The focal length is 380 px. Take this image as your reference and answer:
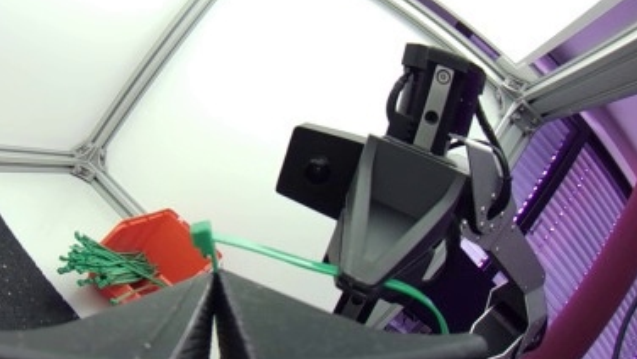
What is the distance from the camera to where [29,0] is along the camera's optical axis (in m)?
0.42

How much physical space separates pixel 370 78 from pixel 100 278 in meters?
0.64

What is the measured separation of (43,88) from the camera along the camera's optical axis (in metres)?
0.57

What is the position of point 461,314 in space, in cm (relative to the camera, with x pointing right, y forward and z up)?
(74.1, 173.9, -64.4)

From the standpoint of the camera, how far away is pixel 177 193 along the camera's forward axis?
0.82 meters

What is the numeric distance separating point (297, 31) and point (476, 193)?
2.129ft

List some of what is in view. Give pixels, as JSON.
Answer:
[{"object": "tie", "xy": [271, 253]}]

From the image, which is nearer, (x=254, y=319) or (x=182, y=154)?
(x=254, y=319)

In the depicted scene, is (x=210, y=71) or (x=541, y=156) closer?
(x=210, y=71)

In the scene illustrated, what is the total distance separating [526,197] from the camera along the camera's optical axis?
2.41 m

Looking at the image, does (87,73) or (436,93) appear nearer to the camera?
(436,93)

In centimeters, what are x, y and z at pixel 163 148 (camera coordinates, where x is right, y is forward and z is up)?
(-35.0, 82.0, 7.2)

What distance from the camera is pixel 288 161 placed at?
0.22 m

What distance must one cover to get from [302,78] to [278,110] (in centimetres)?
8.6

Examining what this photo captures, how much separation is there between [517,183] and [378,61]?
2.08 metres

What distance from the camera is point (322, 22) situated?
0.80 m

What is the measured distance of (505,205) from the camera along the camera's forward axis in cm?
27.1

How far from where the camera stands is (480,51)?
29.52 inches
